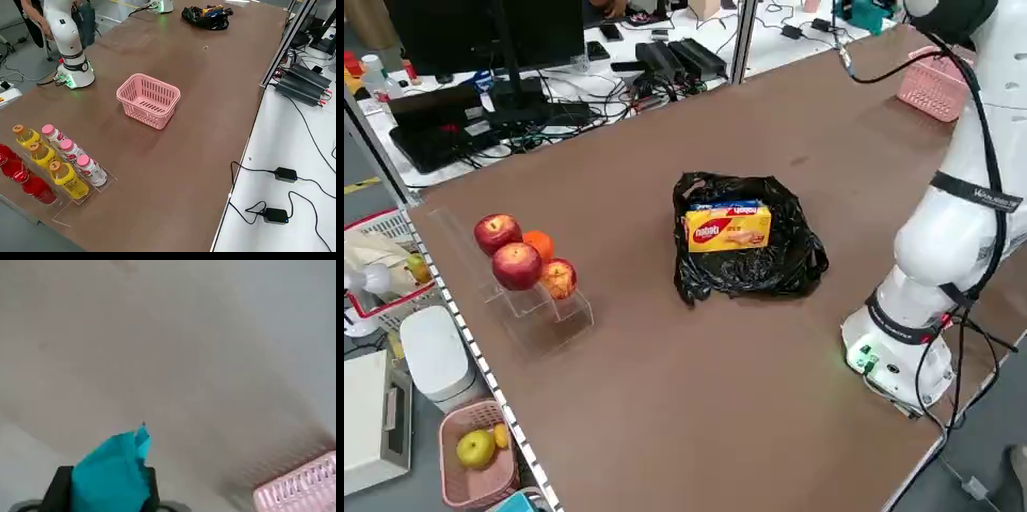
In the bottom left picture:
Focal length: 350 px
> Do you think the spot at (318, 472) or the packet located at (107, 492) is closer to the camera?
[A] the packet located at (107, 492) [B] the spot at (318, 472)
A
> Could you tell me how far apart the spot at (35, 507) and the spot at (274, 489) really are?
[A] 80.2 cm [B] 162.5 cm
A
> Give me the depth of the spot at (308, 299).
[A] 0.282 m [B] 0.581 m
B
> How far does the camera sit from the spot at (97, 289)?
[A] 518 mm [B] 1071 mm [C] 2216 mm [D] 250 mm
A
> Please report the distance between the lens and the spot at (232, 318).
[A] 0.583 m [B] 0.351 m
A
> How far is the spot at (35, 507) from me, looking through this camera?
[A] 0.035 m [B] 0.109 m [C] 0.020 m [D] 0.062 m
B
